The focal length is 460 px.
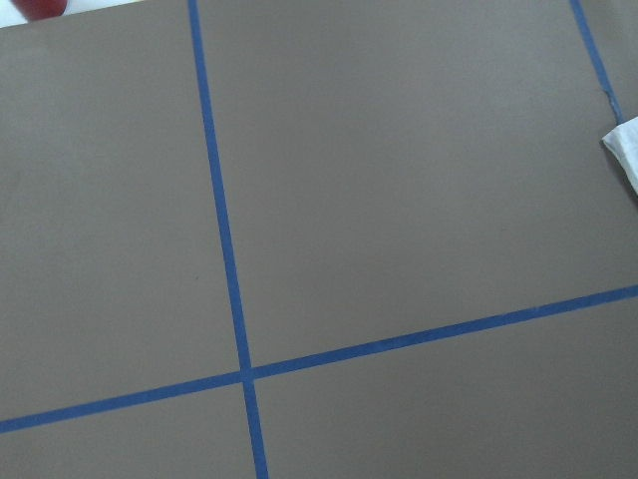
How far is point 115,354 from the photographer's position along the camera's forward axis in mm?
413

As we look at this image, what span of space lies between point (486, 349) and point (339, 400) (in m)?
0.138

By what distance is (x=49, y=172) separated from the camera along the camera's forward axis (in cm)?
45.3

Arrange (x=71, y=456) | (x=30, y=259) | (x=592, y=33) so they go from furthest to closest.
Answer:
(x=592, y=33)
(x=30, y=259)
(x=71, y=456)

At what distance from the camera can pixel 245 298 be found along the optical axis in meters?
0.424

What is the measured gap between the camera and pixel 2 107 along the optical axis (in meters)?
0.468

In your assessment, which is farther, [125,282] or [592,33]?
[592,33]

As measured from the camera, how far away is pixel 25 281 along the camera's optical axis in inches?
16.86

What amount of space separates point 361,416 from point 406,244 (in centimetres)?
15.8

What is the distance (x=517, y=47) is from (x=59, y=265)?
502 millimetres

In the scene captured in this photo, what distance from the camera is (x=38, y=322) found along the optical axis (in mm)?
420

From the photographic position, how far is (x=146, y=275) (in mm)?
429

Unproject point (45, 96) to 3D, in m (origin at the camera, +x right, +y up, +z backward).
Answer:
(-0.279, 0.149, -0.471)

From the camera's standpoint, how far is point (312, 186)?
44.7 centimetres

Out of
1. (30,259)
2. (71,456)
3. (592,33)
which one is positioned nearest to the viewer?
(71,456)

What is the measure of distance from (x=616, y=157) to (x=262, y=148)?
1.134 feet

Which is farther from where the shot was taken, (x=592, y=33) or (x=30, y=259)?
(x=592, y=33)

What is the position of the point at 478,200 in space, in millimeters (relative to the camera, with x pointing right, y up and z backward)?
(152, 40, -442)

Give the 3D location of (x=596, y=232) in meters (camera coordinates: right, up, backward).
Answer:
(0.260, 0.010, -0.434)

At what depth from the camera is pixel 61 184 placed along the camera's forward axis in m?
0.450

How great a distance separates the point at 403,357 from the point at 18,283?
0.359 metres

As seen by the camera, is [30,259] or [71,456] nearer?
[71,456]

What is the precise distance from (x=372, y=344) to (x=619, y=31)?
0.415 meters
